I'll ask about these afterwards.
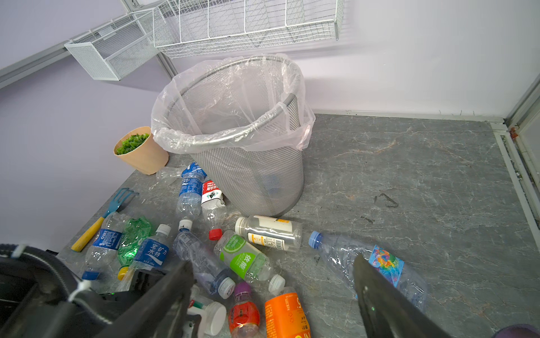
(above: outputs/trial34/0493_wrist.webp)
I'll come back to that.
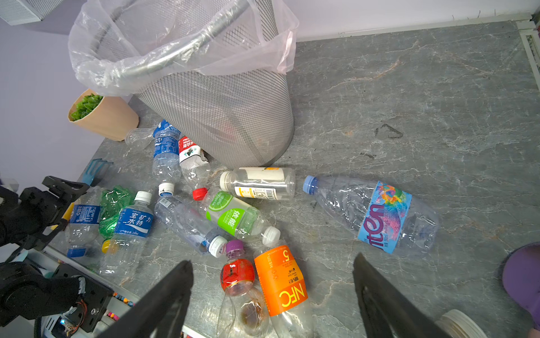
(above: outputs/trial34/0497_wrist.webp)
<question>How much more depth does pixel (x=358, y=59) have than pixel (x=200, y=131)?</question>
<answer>19.4 centimetres</answer>
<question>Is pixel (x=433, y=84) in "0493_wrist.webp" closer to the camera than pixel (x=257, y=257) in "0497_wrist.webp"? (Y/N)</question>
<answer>N</answer>
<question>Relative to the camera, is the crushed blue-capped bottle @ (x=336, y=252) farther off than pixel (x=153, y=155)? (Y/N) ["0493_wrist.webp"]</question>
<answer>N</answer>
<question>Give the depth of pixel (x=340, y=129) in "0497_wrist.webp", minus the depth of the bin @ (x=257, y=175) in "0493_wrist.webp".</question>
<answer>6.5 centimetres</answer>
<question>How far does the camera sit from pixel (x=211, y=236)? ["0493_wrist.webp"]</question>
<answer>46.0 centimetres</answer>
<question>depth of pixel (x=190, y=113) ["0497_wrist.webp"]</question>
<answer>25.4 centimetres</answer>
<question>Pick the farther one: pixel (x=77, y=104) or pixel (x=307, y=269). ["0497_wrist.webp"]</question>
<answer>pixel (x=77, y=104)</answer>
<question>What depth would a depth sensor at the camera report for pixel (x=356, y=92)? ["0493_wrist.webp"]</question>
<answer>64.0 centimetres</answer>
